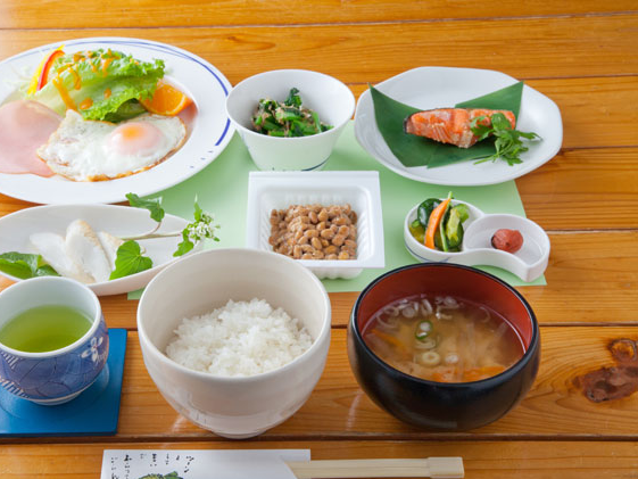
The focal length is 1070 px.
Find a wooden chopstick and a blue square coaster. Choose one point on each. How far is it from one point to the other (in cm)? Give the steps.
Wooden chopstick: at (381, 468), depth: about 64.0 cm
Blue square coaster: at (52, 416), depth: about 67.1 cm
Gap in the image plane: about 20.5 cm
Depth gap = 67.1 - 64.0 = 3.1 cm
Straight-line distance = sqrt(gap in the image plane^2 + depth gap^2) = sqrt(20.5^2 + 3.1^2) = 20.7 cm
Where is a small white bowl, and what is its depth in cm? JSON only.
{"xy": [210, 294], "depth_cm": 68.2}
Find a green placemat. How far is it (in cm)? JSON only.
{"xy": [347, 155], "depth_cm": 86.8}
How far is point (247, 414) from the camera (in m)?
0.609
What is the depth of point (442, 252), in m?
0.759
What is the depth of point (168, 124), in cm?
89.8
